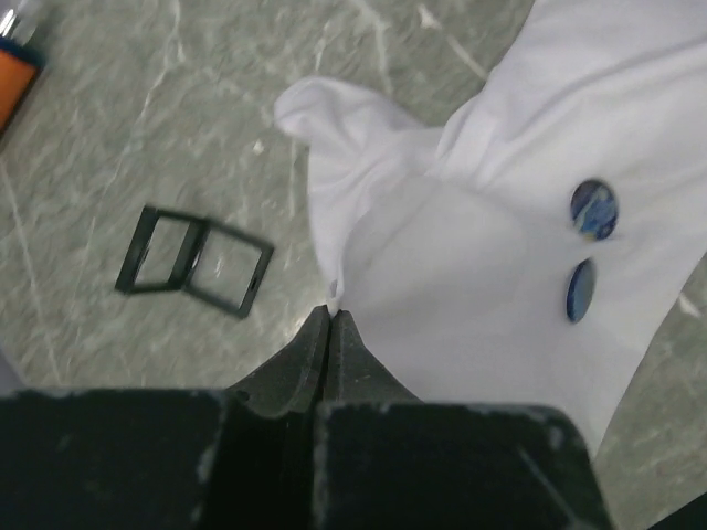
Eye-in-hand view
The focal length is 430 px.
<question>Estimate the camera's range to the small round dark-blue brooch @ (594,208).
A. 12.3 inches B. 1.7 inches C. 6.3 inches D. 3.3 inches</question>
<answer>A</answer>
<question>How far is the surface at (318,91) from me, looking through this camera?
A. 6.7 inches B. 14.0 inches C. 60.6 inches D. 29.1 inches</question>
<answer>B</answer>
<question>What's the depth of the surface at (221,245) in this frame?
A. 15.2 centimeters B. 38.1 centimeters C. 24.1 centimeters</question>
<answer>B</answer>
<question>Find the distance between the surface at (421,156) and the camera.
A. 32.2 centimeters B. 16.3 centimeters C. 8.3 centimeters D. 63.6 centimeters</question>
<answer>A</answer>
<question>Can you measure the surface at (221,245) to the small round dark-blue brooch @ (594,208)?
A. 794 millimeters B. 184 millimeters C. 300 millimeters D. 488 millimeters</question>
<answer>C</answer>
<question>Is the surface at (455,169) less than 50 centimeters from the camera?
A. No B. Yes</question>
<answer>B</answer>
